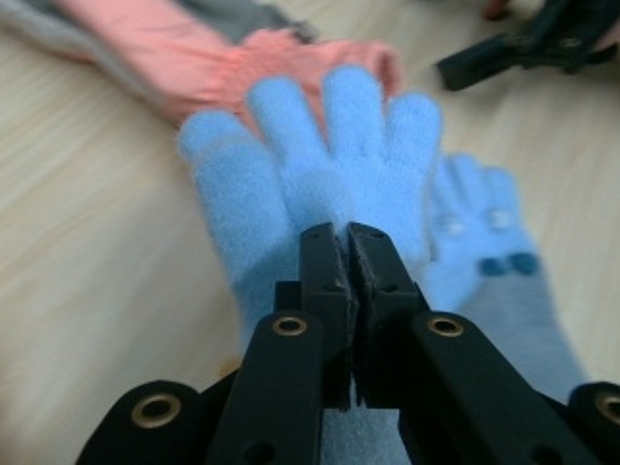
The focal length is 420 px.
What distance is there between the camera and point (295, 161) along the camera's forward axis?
0.471 feet

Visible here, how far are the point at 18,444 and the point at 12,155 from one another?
0.398ft

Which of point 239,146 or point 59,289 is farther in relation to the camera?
point 59,289

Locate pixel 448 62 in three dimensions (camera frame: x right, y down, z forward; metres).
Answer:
(0.080, -0.097, 0.242)

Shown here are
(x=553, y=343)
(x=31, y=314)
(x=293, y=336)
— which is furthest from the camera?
(x=553, y=343)

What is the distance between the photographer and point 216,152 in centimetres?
12.5

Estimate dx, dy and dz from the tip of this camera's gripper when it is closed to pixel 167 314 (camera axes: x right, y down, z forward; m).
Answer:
(-0.066, 0.026, 0.057)

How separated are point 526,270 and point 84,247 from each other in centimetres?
20.0

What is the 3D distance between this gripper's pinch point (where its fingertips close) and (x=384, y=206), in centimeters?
3.5

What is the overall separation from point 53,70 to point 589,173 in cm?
30.8

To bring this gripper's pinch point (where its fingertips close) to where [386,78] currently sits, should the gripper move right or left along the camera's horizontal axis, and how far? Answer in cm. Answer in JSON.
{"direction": "right", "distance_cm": 2.8}

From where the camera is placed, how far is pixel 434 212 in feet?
0.698

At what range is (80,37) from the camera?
0.188 metres

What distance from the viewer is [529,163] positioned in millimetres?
250

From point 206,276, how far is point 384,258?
10.8cm

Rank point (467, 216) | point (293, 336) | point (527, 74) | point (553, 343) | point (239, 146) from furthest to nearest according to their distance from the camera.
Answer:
point (527, 74) > point (467, 216) > point (553, 343) > point (239, 146) > point (293, 336)

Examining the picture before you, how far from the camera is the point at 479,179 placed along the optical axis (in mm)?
230

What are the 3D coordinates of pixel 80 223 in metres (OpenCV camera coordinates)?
(-0.099, -0.004, 0.179)

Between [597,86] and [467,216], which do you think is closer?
[467,216]

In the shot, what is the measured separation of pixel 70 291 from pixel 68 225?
0.098 ft

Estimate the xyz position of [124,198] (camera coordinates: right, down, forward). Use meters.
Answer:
(-0.084, -0.015, 0.189)

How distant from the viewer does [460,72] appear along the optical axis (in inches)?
9.64

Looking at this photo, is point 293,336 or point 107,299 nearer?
point 293,336

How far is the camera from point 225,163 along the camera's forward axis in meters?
0.123

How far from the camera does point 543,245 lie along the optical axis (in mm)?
226

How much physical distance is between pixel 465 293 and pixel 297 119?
10.7 centimetres

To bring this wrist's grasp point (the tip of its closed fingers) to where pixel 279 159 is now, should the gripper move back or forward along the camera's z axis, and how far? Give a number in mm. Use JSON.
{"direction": "forward", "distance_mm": 32}
